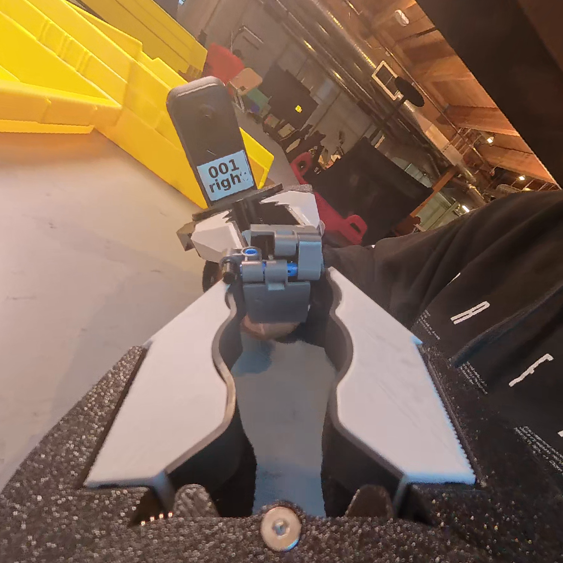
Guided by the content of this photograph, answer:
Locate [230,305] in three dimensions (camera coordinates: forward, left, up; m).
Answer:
(0.112, 0.016, -0.008)

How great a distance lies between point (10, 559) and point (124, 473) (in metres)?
0.018

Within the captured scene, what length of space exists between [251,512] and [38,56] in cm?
51.8

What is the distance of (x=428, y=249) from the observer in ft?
1.346

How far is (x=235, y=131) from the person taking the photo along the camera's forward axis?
0.273 metres

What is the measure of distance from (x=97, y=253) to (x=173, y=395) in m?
0.239

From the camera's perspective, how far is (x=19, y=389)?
16.1 centimetres

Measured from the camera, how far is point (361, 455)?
0.066m

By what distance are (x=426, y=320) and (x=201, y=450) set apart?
0.303 m

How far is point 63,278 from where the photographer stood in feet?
0.770

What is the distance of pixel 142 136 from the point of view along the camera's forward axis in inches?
18.67

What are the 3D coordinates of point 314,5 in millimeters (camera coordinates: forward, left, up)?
(5095, -474, 3771)

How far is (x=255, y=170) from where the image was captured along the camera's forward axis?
479mm

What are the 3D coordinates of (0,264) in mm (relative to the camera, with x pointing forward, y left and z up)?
(212, 167, 9)

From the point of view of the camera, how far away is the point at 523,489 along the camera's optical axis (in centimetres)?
5.7

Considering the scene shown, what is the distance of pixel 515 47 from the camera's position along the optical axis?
3511 millimetres
